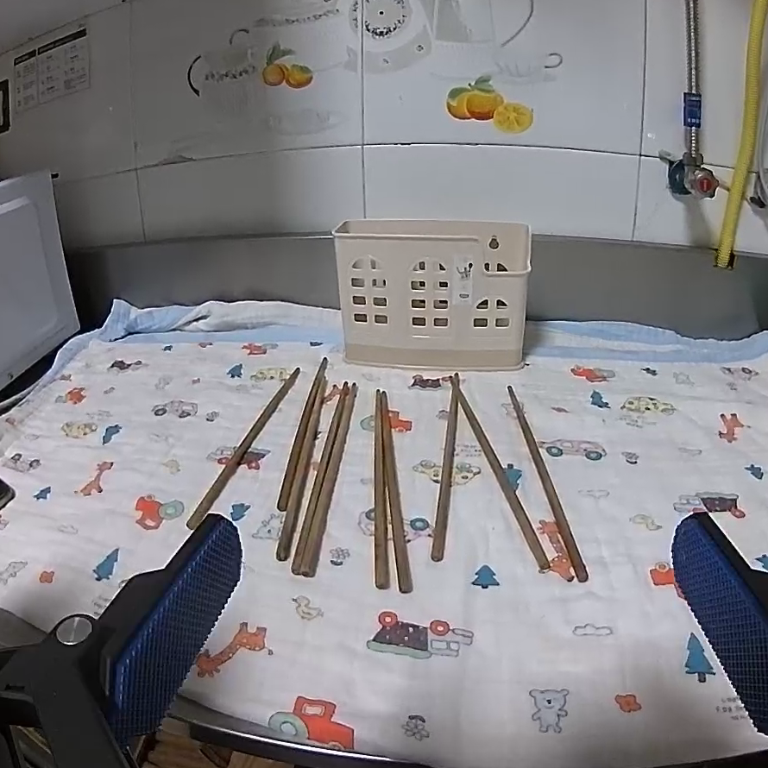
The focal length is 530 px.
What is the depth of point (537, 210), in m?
0.62
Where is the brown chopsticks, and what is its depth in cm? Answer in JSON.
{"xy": [393, 491], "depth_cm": 38.5}
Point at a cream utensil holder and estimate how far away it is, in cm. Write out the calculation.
Pixel: (432, 292)
Endpoints: (340, 293), (526, 297)
Size in the image = √((526 − 340)² + (297 − 293)²) = 186 px
True size ≈ 19.0 cm
Distance from the camera = focal length × true size / size in the image = 530 × 19.0 / 186 = 54.1 cm
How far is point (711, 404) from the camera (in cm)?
49.5
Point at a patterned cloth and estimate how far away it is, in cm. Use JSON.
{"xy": [626, 646], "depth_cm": 26.3}
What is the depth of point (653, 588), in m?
0.30
